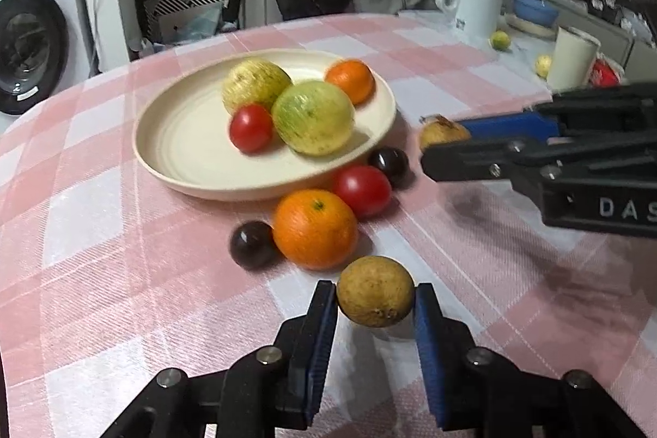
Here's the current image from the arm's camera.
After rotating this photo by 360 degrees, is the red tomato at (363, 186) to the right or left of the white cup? left
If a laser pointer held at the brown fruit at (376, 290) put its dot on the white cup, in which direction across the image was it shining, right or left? right
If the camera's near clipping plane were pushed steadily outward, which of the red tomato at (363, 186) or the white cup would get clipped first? the red tomato
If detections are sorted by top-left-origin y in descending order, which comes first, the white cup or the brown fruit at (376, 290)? the brown fruit
